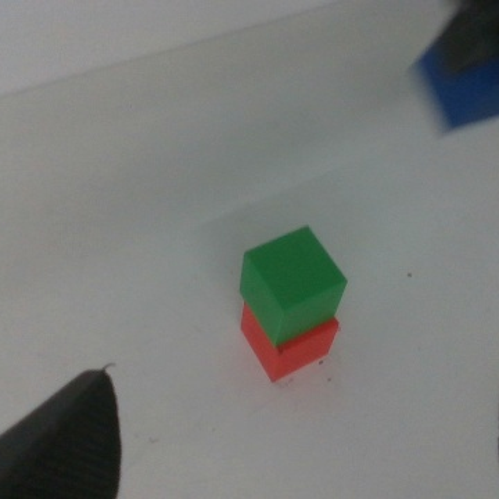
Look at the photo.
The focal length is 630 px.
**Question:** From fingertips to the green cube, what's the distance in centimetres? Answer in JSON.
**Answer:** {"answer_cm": 27}

